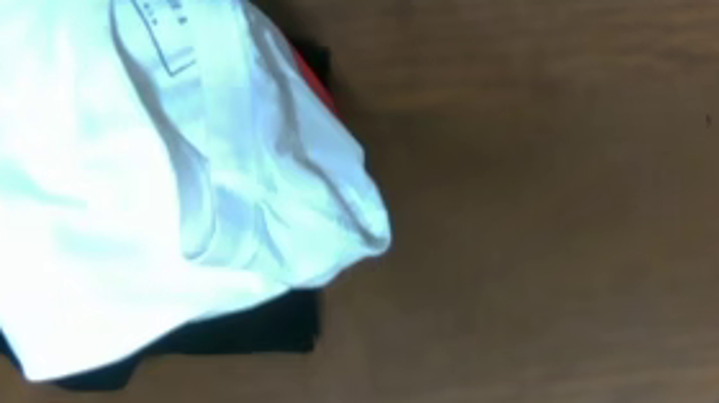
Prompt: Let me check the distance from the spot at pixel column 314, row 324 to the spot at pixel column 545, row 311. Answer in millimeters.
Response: 125 millimeters.

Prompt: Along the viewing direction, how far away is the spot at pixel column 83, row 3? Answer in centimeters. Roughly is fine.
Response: 37 centimeters.

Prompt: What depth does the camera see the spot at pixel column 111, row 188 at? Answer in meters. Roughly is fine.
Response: 0.36 meters.

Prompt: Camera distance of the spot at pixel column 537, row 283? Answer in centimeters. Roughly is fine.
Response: 45 centimeters.

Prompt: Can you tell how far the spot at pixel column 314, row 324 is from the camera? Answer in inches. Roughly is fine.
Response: 18 inches.

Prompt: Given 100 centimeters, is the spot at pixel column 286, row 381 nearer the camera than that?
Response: Yes.

